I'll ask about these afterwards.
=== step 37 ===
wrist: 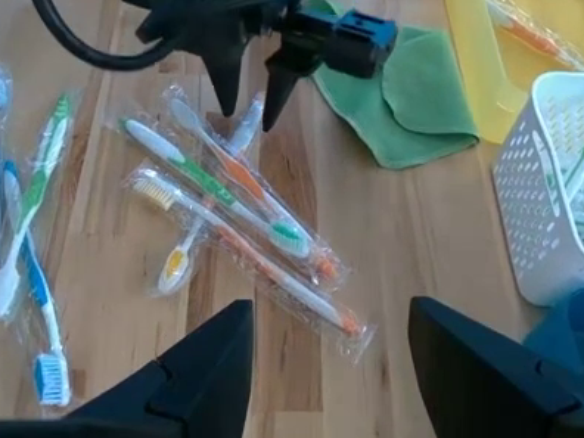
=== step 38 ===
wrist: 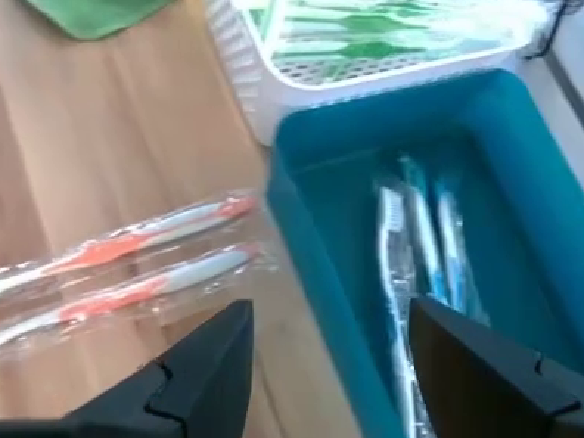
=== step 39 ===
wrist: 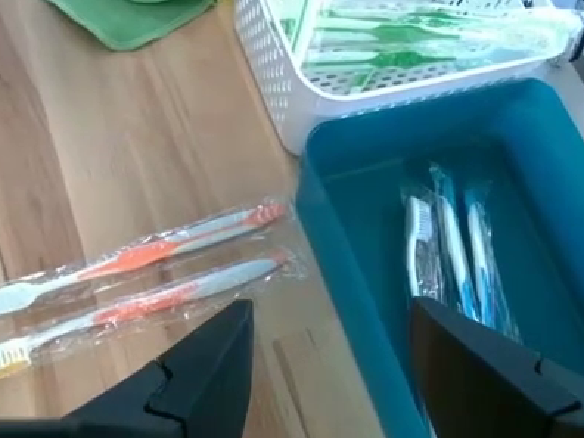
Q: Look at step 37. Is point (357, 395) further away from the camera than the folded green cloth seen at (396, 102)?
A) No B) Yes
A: A) No
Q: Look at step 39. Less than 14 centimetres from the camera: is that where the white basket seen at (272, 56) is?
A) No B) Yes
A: A) No
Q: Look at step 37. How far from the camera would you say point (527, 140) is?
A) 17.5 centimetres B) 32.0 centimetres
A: B) 32.0 centimetres
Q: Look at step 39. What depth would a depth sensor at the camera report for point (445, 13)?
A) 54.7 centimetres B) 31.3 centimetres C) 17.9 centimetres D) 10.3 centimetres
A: B) 31.3 centimetres
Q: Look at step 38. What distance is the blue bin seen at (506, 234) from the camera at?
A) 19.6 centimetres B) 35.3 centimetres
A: B) 35.3 centimetres
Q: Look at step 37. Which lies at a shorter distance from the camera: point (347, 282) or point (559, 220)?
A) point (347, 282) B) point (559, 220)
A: B) point (559, 220)
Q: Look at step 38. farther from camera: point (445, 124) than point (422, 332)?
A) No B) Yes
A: B) Yes
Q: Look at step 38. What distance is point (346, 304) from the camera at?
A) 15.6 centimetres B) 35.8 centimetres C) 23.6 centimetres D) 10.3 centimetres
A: C) 23.6 centimetres
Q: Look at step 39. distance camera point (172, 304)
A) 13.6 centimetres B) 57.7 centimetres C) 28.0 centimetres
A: C) 28.0 centimetres
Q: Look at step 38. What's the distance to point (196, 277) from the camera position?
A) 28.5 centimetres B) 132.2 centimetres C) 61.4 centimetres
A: A) 28.5 centimetres
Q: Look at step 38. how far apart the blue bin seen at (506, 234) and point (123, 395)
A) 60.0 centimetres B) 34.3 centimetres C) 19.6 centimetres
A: B) 34.3 centimetres
